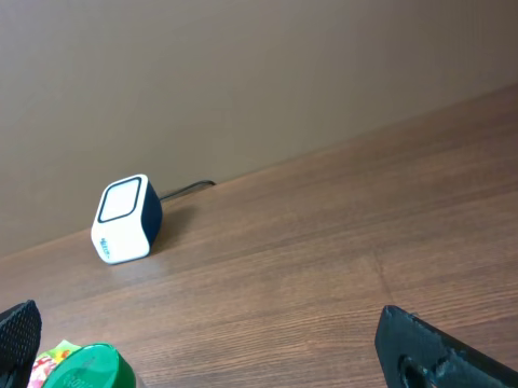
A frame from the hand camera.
The remaining forward travel before the fingers are even with the green-lidded jar is 9 cm.
The end effector points straight at the green-lidded jar after shifting 8 cm left and 14 cm down.
